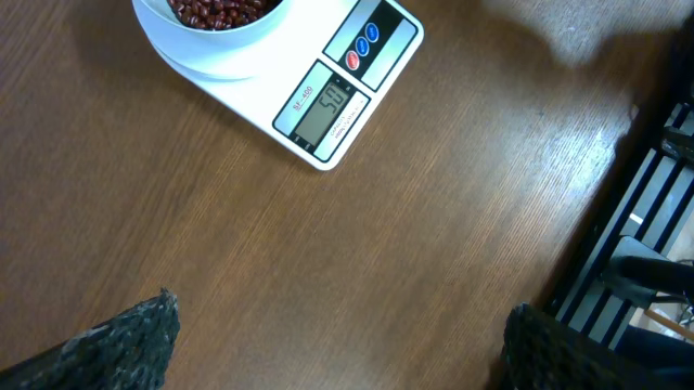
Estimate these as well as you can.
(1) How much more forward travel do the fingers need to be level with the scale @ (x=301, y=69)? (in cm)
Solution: Still 23.1 cm.
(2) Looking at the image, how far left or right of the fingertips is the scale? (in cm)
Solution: Looks like 3.7 cm left.
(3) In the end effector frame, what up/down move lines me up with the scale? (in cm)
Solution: Moving 3.8 cm up aligns it.
